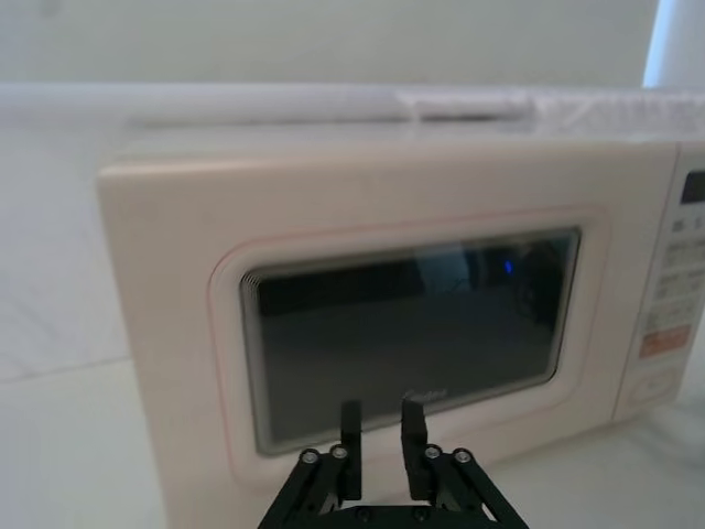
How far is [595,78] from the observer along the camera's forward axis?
31.75 inches

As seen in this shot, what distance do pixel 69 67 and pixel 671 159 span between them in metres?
0.56

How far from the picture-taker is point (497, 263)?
0.27 meters

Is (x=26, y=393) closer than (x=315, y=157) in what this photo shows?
No

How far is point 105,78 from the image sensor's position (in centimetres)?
47.4

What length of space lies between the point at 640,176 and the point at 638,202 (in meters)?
0.02

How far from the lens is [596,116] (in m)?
0.63

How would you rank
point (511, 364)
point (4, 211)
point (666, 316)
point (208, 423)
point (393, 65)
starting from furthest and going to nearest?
point (393, 65)
point (4, 211)
point (666, 316)
point (511, 364)
point (208, 423)

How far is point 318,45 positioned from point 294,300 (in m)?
0.46

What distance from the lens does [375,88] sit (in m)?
0.51

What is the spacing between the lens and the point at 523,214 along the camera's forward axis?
260 mm

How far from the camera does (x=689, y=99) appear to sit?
692mm

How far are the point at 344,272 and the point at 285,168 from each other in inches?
2.57

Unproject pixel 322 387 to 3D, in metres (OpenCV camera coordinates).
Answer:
(-0.020, 0.073, 0.259)

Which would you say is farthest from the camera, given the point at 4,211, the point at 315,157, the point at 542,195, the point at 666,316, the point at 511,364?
the point at 4,211

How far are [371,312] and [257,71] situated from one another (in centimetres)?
42.0

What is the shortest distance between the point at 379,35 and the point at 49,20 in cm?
38.5

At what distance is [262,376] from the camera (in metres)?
0.24

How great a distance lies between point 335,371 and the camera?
10.20 inches

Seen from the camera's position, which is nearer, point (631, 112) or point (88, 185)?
point (88, 185)

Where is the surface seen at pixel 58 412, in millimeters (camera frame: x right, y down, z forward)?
(-281, 140, 409)

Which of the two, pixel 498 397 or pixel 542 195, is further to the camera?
pixel 498 397

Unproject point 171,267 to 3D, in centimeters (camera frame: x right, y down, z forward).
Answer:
(-8.3, 0.1, 19.6)
